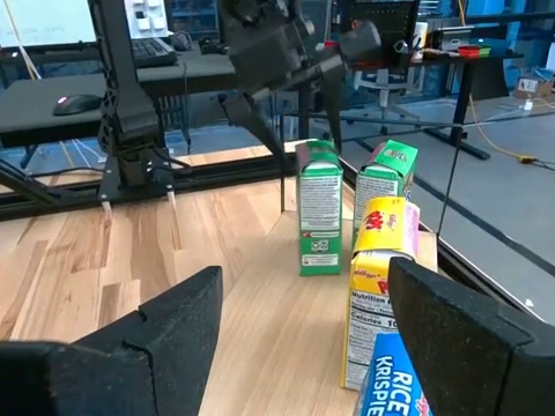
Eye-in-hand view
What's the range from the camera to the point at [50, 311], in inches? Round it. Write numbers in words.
seventeen inches
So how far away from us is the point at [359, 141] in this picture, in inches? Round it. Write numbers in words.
one hundred thirty-three inches
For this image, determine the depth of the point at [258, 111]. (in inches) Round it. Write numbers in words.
fourteen inches
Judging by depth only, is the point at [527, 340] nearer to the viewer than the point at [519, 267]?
yes
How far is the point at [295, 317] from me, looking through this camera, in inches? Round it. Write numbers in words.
fourteen inches
